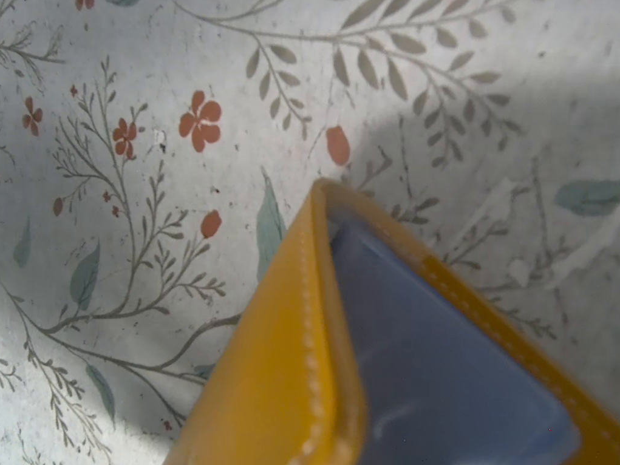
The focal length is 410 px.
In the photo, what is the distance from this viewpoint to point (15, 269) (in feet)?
0.64

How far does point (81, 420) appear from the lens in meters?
0.18

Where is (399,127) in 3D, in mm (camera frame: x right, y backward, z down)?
(21, -98, -23)

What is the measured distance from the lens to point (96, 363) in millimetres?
170

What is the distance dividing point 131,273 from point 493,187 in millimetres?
126

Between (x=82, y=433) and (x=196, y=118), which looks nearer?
(x=196, y=118)

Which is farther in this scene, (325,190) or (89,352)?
(89,352)

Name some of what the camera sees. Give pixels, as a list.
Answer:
- bluish sleeve page (432, 391)

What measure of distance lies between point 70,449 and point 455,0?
0.22m

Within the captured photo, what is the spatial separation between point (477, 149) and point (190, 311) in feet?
0.33

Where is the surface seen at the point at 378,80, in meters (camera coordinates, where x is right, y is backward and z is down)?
(0.017, -0.100, -0.034)

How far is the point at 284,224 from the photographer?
11.7 cm

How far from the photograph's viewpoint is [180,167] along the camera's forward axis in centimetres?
13.6

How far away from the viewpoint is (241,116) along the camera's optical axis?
4.79 inches

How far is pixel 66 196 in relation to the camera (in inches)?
6.69

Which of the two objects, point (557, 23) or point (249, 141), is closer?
point (557, 23)

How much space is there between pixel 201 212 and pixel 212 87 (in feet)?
0.12

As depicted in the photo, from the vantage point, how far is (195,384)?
0.462ft
